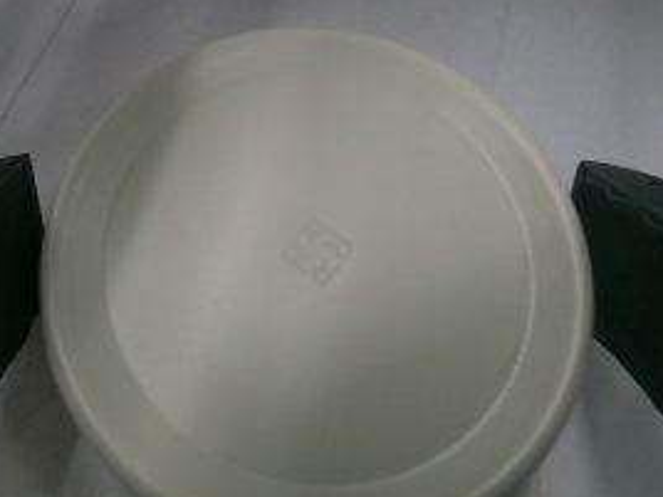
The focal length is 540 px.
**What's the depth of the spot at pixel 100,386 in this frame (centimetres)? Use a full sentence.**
The spot at pixel 100,386 is at a depth of 6.1 cm.

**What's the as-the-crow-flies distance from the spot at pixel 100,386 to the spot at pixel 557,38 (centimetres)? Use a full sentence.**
Going straight from the spot at pixel 100,386 to the spot at pixel 557,38 covers 12.0 cm.

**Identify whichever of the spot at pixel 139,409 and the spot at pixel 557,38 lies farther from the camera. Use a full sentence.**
Comparing the spot at pixel 557,38 and the spot at pixel 139,409, the more distant object is the spot at pixel 557,38.

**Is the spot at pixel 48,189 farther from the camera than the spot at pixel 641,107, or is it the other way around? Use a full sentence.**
From the camera's viewpoint, the farther of the spot at pixel 48,189 and the spot at pixel 641,107 is the spot at pixel 641,107.

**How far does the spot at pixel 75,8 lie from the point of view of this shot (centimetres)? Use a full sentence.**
The estimated depth of the spot at pixel 75,8 from the camera is 11.0 cm.

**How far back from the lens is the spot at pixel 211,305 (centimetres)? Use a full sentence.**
Measured from the camera, the spot at pixel 211,305 is 6.7 cm away.

